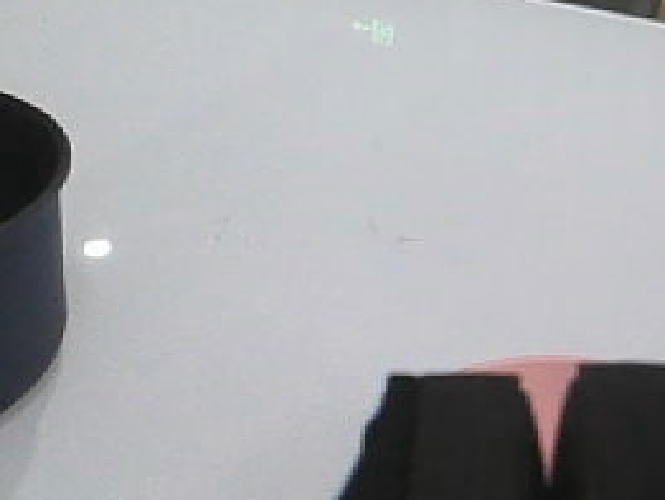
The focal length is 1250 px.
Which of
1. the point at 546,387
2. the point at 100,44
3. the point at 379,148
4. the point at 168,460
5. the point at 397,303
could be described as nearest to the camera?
the point at 546,387

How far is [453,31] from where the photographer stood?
0.885 m

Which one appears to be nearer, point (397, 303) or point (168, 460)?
point (168, 460)

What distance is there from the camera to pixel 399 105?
2.541 feet

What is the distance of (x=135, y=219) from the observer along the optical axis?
2.107ft

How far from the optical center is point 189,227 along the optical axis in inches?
25.13

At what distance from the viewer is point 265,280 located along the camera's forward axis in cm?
59.5

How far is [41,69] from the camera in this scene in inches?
31.82

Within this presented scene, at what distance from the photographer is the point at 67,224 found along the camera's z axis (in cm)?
63.9

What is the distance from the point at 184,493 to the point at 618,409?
0.380m

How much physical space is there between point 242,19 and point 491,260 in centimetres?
35.4

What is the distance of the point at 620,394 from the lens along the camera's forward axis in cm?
11.1

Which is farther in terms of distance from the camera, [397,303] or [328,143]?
[328,143]

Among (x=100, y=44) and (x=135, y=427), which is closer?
(x=135, y=427)

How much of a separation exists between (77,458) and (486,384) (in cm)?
39.8

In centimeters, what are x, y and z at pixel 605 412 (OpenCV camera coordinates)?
(2.4, 1.4, 10.8)

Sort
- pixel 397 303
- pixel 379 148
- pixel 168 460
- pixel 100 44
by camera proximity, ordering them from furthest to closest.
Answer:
pixel 100 44
pixel 379 148
pixel 397 303
pixel 168 460

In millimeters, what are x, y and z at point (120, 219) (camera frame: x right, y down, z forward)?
(-103, -16, 642)

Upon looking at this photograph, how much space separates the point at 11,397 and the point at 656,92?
18.44 inches

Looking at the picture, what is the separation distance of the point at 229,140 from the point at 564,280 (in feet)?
0.734

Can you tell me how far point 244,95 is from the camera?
0.780 metres

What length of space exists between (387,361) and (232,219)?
0.141 m

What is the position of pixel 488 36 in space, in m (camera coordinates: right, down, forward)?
(0.110, -0.151, 0.877)
